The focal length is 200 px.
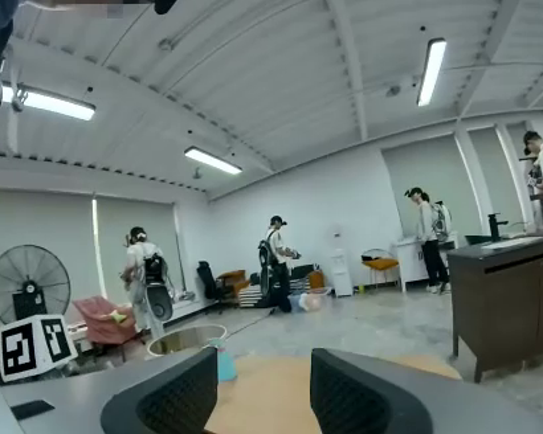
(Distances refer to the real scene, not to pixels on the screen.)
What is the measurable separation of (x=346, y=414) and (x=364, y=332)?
6.820 feet

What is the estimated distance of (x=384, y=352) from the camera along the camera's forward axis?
1208 millimetres

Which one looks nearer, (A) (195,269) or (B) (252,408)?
(B) (252,408)

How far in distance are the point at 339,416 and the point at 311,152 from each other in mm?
3938

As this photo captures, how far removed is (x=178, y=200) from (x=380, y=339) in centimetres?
413.5

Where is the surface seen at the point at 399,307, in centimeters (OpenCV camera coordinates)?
(156.6, 104.3, 202.1)

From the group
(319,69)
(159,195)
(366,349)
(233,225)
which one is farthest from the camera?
(233,225)

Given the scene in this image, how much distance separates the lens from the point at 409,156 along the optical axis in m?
3.187

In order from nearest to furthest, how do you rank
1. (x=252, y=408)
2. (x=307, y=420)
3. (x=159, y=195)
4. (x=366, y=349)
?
(x=307, y=420), (x=252, y=408), (x=366, y=349), (x=159, y=195)

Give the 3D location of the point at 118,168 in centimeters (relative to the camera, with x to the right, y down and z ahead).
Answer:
(-245.4, -86.8, 277.6)

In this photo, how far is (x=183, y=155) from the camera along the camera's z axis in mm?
3064

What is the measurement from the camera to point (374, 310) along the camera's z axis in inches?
85.23

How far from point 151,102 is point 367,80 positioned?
245.2 centimetres

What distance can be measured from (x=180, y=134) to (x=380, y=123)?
3.174 metres

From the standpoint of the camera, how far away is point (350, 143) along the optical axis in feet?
11.196

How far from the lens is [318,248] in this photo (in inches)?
142.86

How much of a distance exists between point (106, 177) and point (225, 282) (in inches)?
118.60

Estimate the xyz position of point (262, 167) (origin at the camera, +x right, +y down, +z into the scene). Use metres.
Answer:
(-0.154, -0.914, 3.665)

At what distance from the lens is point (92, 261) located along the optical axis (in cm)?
233.2

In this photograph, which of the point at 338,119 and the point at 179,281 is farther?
the point at 179,281

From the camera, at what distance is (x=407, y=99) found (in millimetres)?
2552

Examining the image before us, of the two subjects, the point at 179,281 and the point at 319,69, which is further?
the point at 179,281

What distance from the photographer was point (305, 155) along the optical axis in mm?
3760
